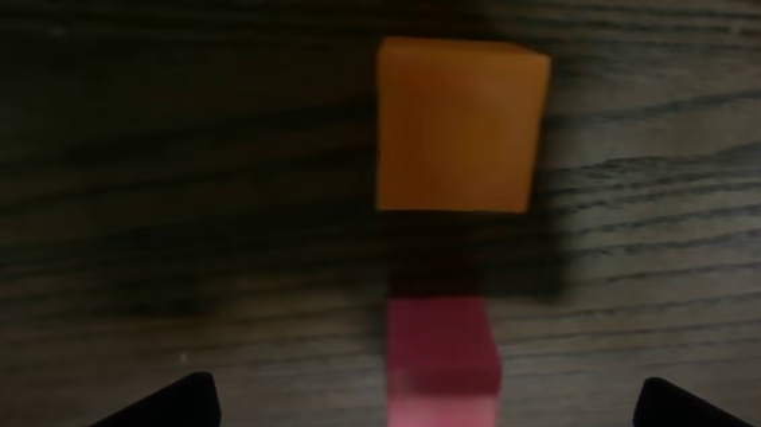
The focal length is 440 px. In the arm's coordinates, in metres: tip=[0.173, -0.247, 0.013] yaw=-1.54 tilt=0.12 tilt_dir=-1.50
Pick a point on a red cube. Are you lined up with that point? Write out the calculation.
Red cube: at (443, 387)
Going straight down, the gripper lands at: (421, 403)
Error right in the image ≈ 0.004 m
Error up in the image ≈ 0.007 m
Image right, in the arm's axes = (cos(yaw), sin(yaw)) = (cos(-1.54), sin(-1.54)) = (0.031, -1.000)
Image up, in the arm's axes = (-sin(yaw), cos(yaw)) = (1.000, 0.031)
Move = error right × image right + error up × image up = 0.004 × (0.031, -1.000) + 0.007 × (1.000, 0.031) = (0.007, -0.004) m
New position = tip + move = (0.173, -0.247) + (0.007, -0.004) = (0.180, -0.251) m
Distance to move = √(0.007² + (-0.004)²) = 0.008 m
Lined up (within 0.02 m)? 0.008 < 0.02, so yes
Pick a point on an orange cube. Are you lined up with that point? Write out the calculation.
Orange cube: at (460, 124)
Going straight down, the gripper lands at: (421, 403)
Error right in the image ≈ 0.007 m
Error up in the image ≈ 0.062 m
Image right, in the arm's axes = (cos(yaw), sin(yaw)) = (cos(-1.54), sin(-1.54)) = (0.031, -1.000)
Image up, in the arm's axes = (-sin(yaw), cos(yaw)) = (1.000, 0.031)
Move = error right × image right + error up × image up = 0.007 × (0.031, -1.000) + 0.062 × (1.000, 0.031) = (0.062, -0.005) m
New position = tip + move = (0.173, -0.247) + (0.062, -0.005) = (0.235, -0.252) m
Distance to move = √(0.062² + (-0.005)²) = 0.062 m
Lined up (within 0.02 m)? 0.062 ≥ 0.02, so no
